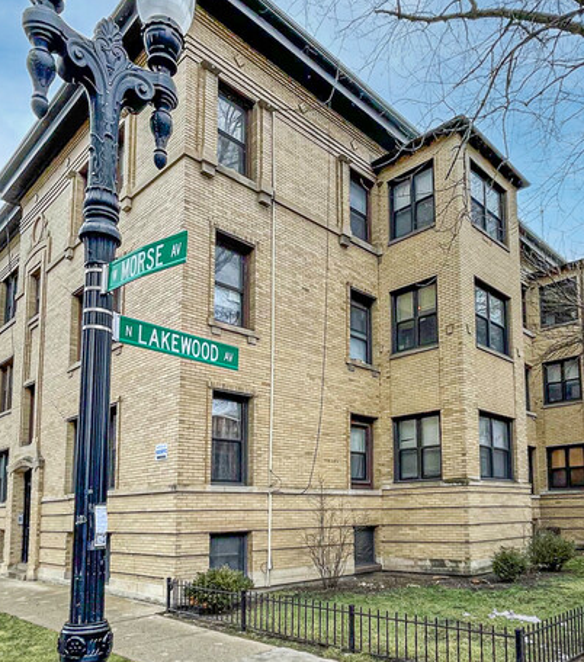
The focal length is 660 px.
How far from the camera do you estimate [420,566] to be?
15472mm

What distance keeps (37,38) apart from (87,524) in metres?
3.10

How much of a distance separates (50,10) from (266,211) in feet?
35.7

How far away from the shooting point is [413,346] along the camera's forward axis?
56.4 ft

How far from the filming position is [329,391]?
625 inches

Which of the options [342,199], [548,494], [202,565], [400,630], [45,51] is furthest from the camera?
[548,494]

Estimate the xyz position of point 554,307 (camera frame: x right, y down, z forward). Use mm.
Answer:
(5769, -528, 14203)

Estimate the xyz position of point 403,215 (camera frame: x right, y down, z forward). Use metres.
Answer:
(3.10, -3.21, 18.17)

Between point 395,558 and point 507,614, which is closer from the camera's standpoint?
point 507,614

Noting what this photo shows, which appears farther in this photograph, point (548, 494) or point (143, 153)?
point (548, 494)

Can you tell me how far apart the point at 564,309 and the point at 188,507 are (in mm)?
8643

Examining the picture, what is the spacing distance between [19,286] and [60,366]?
6013 mm

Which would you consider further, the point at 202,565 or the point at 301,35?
the point at 301,35

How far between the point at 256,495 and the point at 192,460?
6.06 ft

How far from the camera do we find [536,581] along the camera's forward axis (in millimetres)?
14285

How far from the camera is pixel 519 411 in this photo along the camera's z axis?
18.2 meters

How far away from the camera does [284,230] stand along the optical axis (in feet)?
50.7

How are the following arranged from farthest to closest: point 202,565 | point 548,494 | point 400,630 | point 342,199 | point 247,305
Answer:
point 548,494
point 342,199
point 247,305
point 202,565
point 400,630

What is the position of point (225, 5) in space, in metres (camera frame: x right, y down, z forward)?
(-1.42, -7.05, 14.31)

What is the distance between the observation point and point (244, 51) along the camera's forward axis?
50.0ft

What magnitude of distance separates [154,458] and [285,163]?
7.62 m

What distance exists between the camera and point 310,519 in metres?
14.6

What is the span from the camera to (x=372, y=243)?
1835 centimetres
